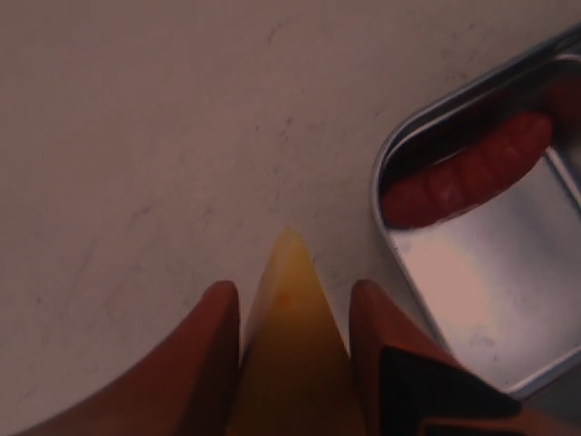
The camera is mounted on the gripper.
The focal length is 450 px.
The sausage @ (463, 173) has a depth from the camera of 8.4 inches.
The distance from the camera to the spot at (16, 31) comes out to 9.7 inches.
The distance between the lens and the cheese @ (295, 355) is 4.3 inches.
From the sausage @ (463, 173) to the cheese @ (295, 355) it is 5.5 inches.
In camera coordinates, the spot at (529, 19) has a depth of 10.0 inches.
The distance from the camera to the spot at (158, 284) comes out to 8.9 inches.
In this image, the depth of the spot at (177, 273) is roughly 9.0 inches.
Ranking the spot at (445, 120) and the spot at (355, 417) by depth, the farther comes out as the spot at (445, 120).
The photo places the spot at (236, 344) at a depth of 4.5 inches.
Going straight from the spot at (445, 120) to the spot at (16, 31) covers 9.1 inches.
